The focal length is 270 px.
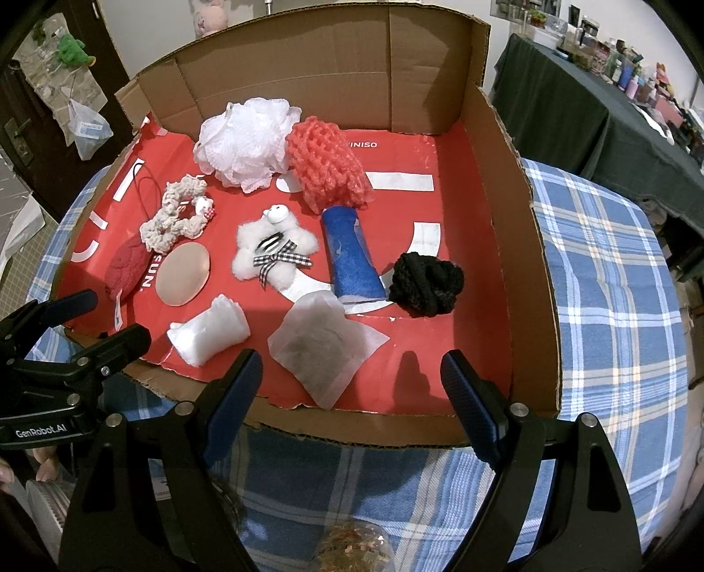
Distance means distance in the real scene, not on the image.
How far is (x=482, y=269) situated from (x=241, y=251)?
0.158 meters

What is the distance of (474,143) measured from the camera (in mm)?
176

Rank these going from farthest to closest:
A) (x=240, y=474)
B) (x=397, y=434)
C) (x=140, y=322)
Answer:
(x=140, y=322), (x=240, y=474), (x=397, y=434)

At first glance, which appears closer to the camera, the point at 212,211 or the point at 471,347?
the point at 471,347

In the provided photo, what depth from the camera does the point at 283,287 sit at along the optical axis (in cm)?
17.4

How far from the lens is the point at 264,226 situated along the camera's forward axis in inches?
7.20

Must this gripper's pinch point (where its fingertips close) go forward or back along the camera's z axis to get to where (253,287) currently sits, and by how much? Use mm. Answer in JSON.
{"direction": "forward", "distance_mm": 50}

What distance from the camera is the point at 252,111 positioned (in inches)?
7.10

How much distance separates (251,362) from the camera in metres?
0.100

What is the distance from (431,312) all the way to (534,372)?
2.72 inches

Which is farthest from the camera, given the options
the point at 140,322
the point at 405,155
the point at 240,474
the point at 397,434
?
the point at 405,155

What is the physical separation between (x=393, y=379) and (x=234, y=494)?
127 mm

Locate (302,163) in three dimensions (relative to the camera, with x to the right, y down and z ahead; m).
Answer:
(-0.033, -0.081, 0.174)

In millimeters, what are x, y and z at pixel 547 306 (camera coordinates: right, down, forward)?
(79, 10, 87)

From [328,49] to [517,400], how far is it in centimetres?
28.0

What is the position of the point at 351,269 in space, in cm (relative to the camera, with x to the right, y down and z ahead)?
(0.1, -0.6, 16.0)

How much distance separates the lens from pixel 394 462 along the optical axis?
12.3cm

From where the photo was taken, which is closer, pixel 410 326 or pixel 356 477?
pixel 356 477

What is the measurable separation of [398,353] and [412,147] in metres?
0.190

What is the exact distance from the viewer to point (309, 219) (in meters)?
0.202

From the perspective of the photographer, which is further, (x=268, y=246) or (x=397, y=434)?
(x=268, y=246)

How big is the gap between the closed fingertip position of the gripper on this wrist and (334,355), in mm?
11

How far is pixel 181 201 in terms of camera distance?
0.190 metres

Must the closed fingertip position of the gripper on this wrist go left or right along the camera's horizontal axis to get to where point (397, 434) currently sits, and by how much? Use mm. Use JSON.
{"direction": "right", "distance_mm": 20}

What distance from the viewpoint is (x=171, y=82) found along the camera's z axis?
7.32 inches

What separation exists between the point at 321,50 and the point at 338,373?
250 millimetres

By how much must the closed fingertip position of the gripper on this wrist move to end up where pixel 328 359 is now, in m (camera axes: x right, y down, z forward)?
(-0.012, 0.004, 0.007)
